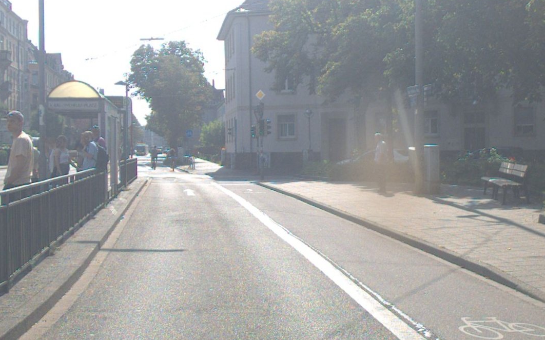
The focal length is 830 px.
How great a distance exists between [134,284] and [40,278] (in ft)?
3.35

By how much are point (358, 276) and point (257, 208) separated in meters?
11.0

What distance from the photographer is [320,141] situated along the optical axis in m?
55.7

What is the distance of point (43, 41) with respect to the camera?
11412 mm

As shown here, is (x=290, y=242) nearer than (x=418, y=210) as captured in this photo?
Yes

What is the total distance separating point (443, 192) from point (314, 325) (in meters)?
16.5

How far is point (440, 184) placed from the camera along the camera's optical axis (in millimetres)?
26507

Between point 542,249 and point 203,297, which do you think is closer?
point 203,297

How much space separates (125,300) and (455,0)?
62.5 feet

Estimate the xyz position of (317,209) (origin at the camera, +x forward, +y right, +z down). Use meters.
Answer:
(20.92, 1.14, 0.94)

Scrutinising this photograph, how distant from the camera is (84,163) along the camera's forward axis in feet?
59.9

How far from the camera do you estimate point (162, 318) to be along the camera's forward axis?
765 centimetres

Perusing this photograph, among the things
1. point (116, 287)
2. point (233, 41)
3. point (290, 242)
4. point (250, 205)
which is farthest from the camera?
point (233, 41)

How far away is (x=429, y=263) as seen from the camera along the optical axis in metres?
11.3

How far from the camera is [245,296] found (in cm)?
878

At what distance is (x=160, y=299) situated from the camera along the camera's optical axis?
8.70 m

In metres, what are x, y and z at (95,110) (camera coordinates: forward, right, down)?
(20.47, -4.35, -1.41)

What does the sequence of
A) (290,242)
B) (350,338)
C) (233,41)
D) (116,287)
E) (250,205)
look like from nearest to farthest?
(350,338) → (116,287) → (290,242) → (250,205) → (233,41)

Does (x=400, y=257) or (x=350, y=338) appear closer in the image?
(x=350, y=338)

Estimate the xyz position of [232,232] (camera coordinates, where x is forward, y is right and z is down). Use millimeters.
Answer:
(15136, -721, 1081)

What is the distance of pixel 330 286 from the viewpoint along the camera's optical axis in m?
9.36

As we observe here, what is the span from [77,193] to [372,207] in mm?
7893

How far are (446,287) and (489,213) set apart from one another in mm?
7417
